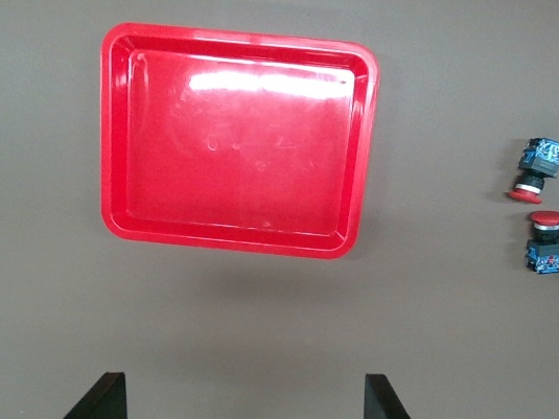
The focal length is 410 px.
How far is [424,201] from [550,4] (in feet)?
0.883

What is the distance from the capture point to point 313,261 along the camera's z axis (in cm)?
55.4

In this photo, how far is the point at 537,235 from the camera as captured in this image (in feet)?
1.744

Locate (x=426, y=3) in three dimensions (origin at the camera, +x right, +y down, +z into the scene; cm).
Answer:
(17.6, -24.6, 49.7)

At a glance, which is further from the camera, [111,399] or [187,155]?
[187,155]

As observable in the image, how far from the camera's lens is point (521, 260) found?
553 millimetres

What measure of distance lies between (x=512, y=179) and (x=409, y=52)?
8.37 inches

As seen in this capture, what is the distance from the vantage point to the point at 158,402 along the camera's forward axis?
59.6 cm

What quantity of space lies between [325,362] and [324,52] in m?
0.418

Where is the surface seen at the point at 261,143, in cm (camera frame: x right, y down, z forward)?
(-2.3, -8.4, 52.6)

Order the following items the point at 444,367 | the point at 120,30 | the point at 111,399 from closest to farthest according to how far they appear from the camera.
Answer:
the point at 111,399
the point at 120,30
the point at 444,367

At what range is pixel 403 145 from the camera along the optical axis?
1.728 feet

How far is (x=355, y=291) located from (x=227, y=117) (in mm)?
291

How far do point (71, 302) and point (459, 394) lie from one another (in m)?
0.583

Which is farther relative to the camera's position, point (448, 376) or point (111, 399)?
point (448, 376)

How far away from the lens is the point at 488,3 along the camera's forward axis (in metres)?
0.497

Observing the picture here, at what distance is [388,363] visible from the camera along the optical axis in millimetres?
580

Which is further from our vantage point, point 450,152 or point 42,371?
point 42,371

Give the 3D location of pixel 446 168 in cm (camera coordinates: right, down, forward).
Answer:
(21.7, -5.3, 53.2)

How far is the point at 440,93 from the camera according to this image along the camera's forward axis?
515 millimetres

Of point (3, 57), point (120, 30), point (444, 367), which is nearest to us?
point (120, 30)

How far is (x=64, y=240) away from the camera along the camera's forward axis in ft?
1.812

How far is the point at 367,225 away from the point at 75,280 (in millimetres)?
415
